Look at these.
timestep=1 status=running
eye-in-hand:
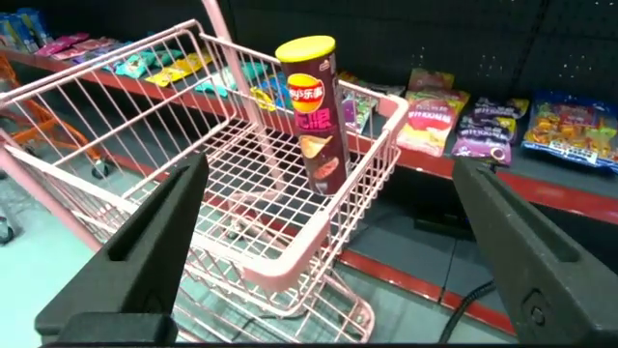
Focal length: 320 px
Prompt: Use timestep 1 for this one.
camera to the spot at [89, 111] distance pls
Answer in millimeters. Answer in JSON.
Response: {"answer_mm": 1728}

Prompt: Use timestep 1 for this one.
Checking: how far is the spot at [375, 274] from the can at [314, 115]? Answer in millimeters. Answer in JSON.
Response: {"answer_mm": 696}

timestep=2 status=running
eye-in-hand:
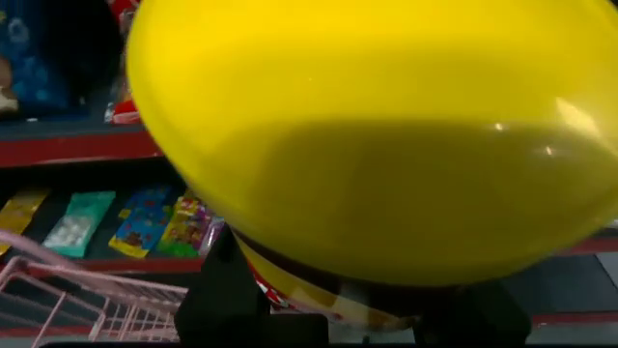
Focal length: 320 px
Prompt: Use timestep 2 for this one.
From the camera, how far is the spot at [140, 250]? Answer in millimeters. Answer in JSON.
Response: {"answer_mm": 761}

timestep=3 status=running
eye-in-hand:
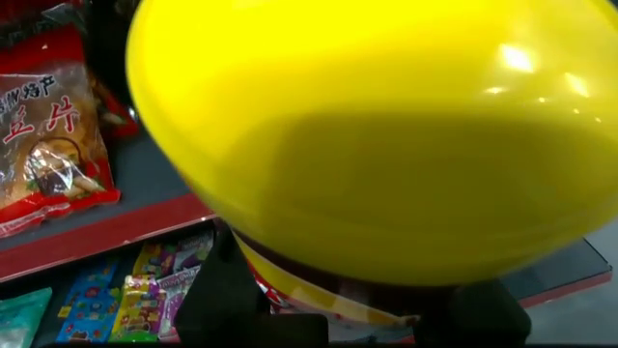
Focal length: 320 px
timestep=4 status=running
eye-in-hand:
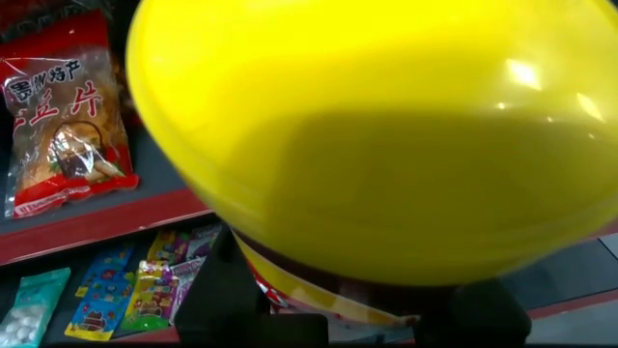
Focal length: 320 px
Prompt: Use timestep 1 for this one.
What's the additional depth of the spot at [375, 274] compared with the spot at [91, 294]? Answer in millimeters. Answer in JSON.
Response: {"answer_mm": 868}

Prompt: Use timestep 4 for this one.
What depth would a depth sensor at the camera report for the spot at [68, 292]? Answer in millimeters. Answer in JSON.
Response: {"answer_mm": 761}

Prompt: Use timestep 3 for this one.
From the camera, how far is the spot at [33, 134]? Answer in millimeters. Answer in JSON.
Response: {"answer_mm": 381}

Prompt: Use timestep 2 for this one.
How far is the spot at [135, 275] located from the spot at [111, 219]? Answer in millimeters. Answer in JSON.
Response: {"answer_mm": 173}

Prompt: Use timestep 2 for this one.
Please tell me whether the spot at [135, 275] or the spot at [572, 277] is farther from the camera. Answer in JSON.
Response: {"answer": "spot at [572, 277]"}

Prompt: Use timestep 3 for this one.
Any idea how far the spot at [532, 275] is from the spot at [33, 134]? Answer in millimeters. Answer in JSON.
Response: {"answer_mm": 1271}

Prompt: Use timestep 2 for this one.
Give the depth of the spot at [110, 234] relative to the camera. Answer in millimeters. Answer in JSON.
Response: {"answer_mm": 807}

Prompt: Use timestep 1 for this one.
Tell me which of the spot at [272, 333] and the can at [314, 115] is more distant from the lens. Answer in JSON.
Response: {"answer": "spot at [272, 333]"}

